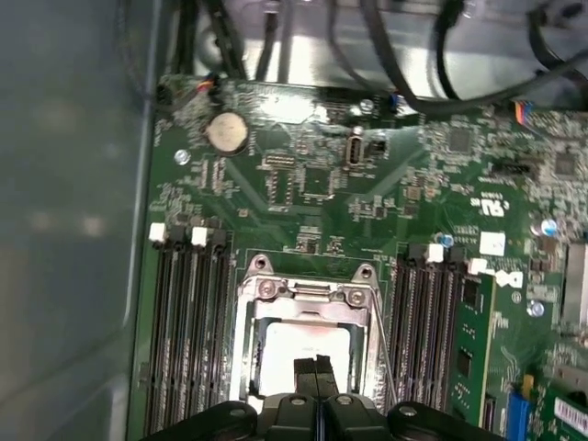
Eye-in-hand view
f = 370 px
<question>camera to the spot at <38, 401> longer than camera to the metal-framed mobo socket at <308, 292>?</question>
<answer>nope</answer>
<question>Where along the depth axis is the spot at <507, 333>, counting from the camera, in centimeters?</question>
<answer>about 19.4 centimeters</answer>
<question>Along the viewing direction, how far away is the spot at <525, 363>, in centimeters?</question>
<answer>about 19.4 centimeters</answer>
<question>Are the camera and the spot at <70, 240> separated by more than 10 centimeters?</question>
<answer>yep</answer>
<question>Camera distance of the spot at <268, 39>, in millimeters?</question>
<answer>about 208 millimeters</answer>
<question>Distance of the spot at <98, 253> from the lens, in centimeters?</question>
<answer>about 15.3 centimeters</answer>
